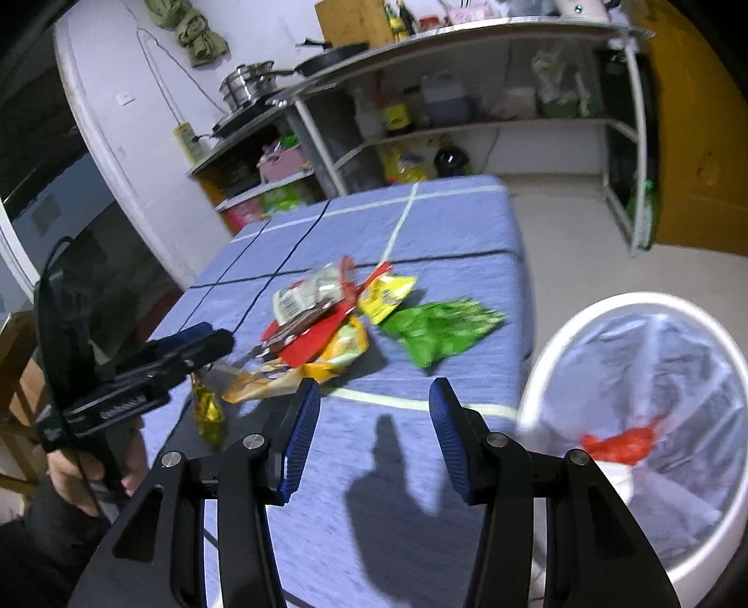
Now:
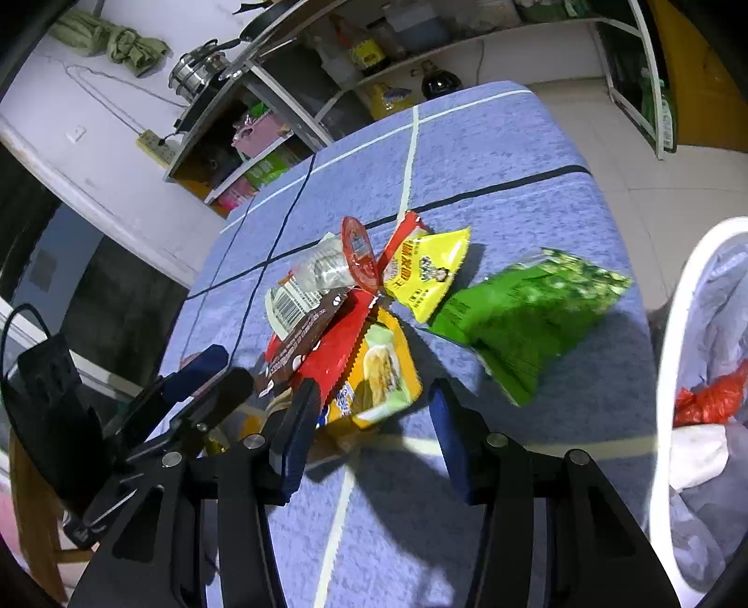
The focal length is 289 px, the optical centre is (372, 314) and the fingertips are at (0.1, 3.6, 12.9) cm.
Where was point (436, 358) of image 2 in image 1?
[380, 348]
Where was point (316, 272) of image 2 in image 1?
[316, 286]
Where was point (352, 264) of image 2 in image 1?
[343, 286]
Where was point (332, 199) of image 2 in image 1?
[335, 241]
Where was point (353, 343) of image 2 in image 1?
[330, 333]
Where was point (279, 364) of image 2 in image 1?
[275, 339]
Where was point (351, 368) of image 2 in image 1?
[325, 349]
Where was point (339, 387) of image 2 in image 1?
[314, 358]
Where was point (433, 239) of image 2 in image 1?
[394, 280]
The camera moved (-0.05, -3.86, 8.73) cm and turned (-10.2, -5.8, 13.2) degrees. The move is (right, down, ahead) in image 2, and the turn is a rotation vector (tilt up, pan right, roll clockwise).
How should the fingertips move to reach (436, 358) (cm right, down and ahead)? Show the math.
In image 1: (380, 348)
Lens distortion: small
Corrected for the turn = (380, 348) rotated by (10.2, 5.8, -13.2) degrees = (411, 291)
Disparity in y = 291 - 358 = -67 px
Pixels from centre = 291 - 314 = -23 px
Depth = (focal length * move down - pixels from centre * move ahead) / disparity = (289 * (-3.86) - (-23) * 8.73) / (-67) = (-1115.54 - (-200.79)) / (-67) = -914.75 / (-67) = 13.7 cm
Right of the camera = (x - centre x) * depth / focal length = (436 - 372) * 13.7 / 289 = 3.0 cm
Down from the camera = (y - centre y) * depth / focal length = (358 - 314) * 13.7 / 289 = 2.1 cm
Offset = (right, down, depth) - fingertips = (3.0, 2.1, 13.7) - (0.1, 3.6, 12.9) = (2.9, -1.5, 0.8) cm
Would closing now pinch that exact spot? maybe
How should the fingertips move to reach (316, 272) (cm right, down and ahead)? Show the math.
In image 1: (316, 286)
Lens distortion: small
Corrected for the turn = (316, 286) rotated by (10.2, 5.8, -13.2) degrees = (334, 244)
Disparity in y = 244 - 272 = -28 px
Pixels from centre = 244 - 314 = -70 px
Depth = (focal length * move down - pixels from centre * move ahead) / disparity = (289 * (-3.86) - (-70) * 8.73) / (-28) = (-1115.54 - (-611.1)) / (-28) = -504.44 / (-28) = 18.0 cm
Right of the camera = (x - centre x) * depth / focal length = (316 - 372) * 18.0 / 289 = -3.5 cm
Down from the camera = (y - centre y) * depth / focal length = (272 - 314) * 18.0 / 289 = -2.6 cm
Offset = (right, down, depth) - fingertips = (-3.5, -2.6, 18.0) - (0.1, 3.6, 12.9) = (-3.6, -6.2, 5.1) cm
Would closing now pinch that exact spot? no
